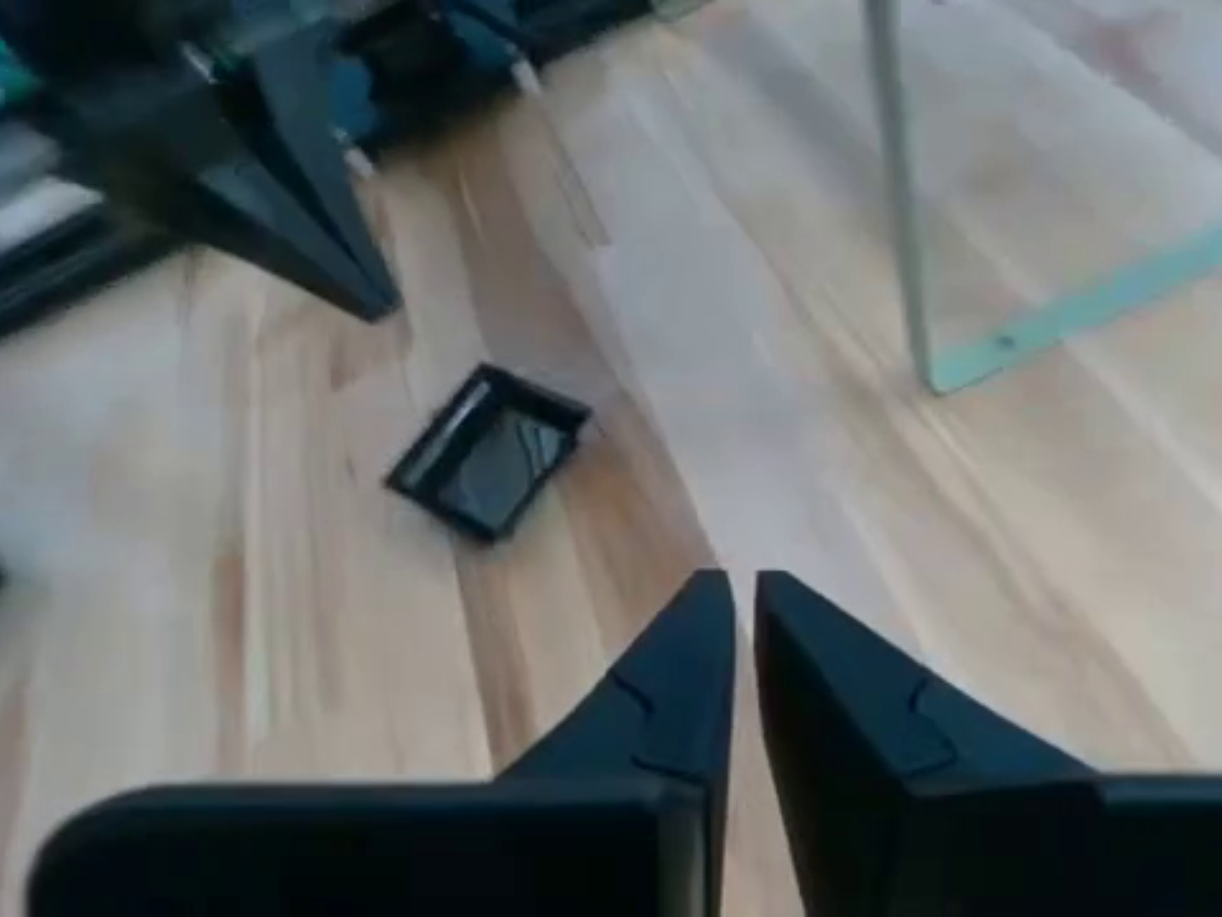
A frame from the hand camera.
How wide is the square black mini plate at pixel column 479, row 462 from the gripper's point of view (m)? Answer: ~0.062 m
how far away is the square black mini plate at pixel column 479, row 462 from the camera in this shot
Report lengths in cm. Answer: ~31.6 cm
